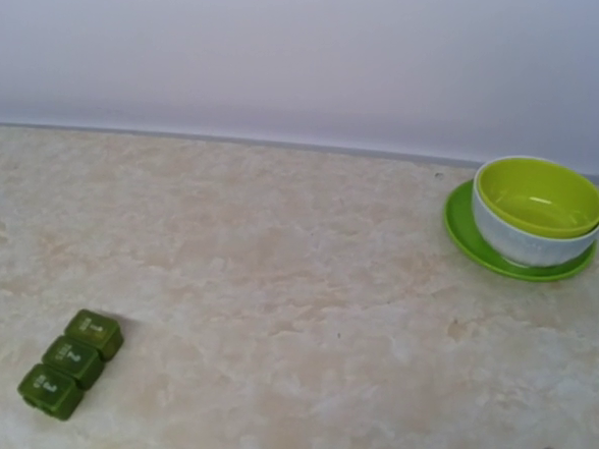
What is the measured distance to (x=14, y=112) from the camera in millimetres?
730

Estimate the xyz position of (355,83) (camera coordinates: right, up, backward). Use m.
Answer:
(0.064, 0.163, -0.588)

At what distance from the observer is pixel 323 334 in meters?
0.412

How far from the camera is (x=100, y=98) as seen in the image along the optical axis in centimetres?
68.0

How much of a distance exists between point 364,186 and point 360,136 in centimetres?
10.1

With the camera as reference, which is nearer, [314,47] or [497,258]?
[497,258]

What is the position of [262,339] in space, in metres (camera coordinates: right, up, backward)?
(-0.030, -0.092, -0.410)

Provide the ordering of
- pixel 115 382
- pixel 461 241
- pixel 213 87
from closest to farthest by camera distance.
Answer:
1. pixel 115 382
2. pixel 461 241
3. pixel 213 87

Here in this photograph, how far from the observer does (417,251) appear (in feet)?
1.573

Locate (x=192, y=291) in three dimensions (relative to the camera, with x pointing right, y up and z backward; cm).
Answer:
(-9.4, -5.9, -45.0)

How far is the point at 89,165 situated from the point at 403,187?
1.230ft

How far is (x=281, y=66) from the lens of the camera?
0.594 metres

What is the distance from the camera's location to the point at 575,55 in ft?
1.652

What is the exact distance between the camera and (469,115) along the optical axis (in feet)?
1.903

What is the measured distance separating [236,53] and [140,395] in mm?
403

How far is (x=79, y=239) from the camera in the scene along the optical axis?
0.504 m

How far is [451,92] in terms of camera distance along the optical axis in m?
0.567

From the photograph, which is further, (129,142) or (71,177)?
(129,142)

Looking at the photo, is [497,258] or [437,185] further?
[437,185]

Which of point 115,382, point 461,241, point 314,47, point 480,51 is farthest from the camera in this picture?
point 314,47

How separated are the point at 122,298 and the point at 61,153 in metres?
0.289

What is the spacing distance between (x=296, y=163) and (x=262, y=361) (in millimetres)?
268

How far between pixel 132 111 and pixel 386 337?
0.473m
